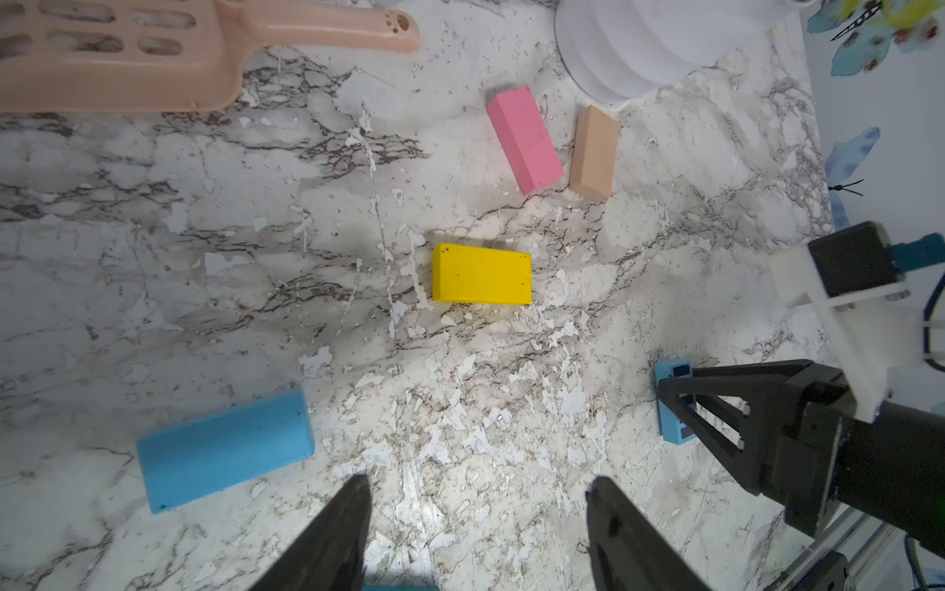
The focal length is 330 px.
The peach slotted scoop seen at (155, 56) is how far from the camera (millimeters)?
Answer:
133
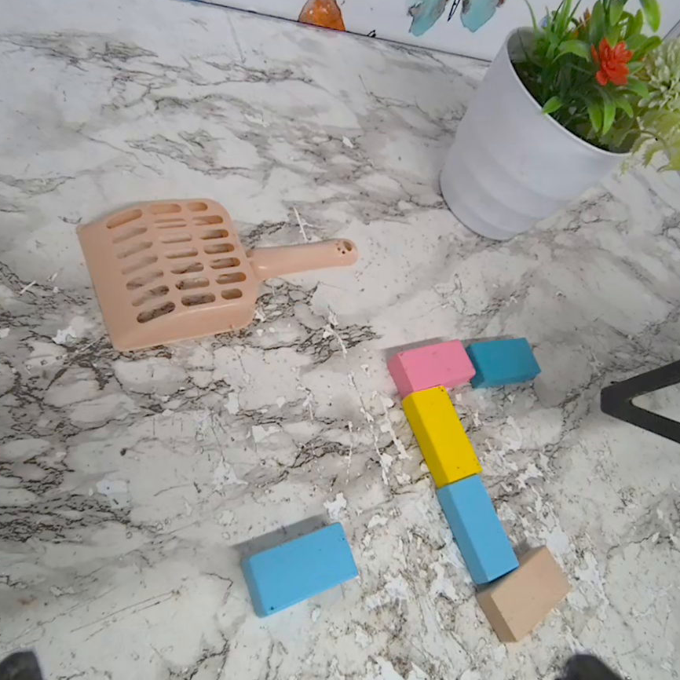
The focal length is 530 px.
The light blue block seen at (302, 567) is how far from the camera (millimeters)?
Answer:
279
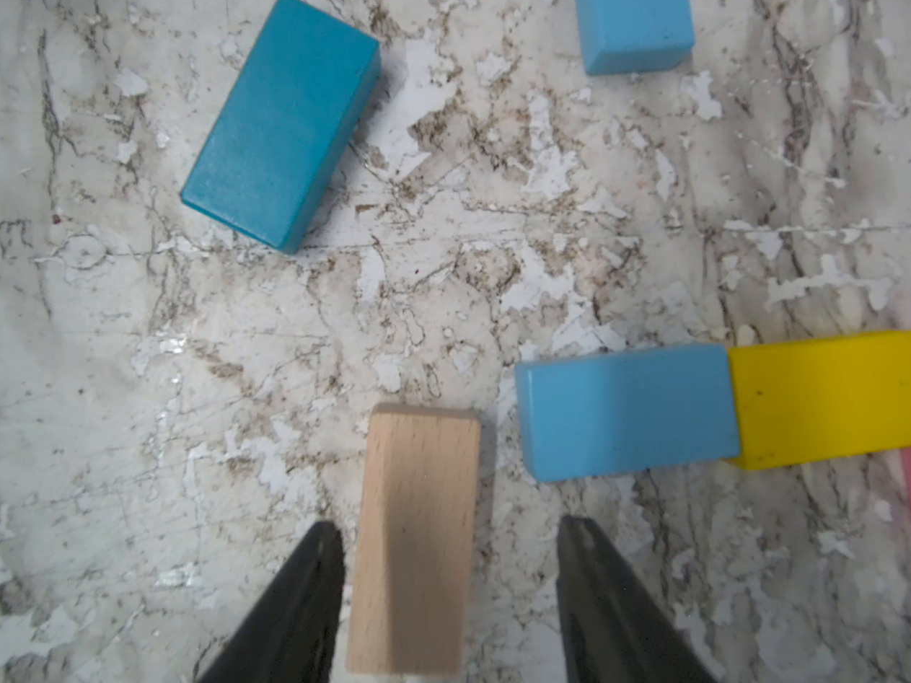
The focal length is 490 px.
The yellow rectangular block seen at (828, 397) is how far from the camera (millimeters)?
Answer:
135
